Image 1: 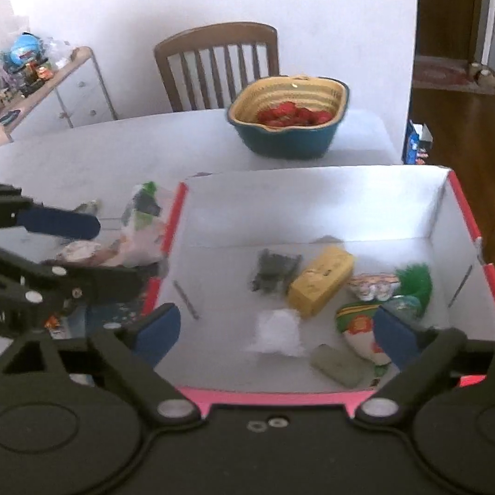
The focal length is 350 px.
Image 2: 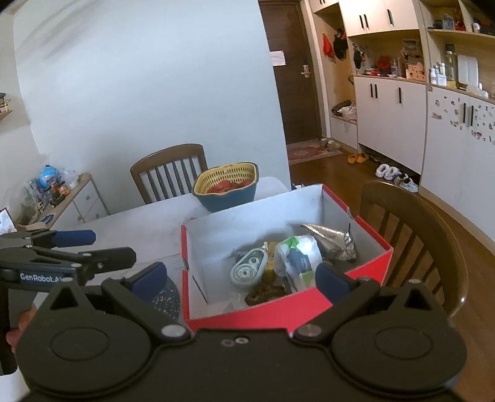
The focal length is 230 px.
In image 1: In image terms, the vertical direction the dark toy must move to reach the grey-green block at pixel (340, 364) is down.
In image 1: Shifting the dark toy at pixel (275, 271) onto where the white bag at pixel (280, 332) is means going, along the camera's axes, 5 mm to the right, 55 mm down and 36 mm back.
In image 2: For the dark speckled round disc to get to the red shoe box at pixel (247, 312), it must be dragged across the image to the right.
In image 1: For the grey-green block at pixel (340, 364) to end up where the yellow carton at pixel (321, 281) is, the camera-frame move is 14 mm to the left, 74 mm up and 41 mm forward.
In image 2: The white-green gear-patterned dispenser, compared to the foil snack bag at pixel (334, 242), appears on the left side in the image.
